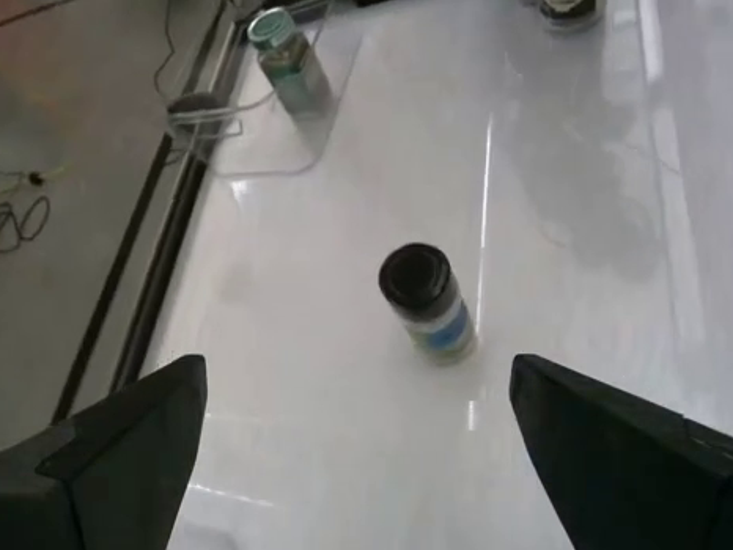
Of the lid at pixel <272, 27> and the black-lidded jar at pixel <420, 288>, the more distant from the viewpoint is the lid.
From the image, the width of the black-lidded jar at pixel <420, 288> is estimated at 0.039 m.
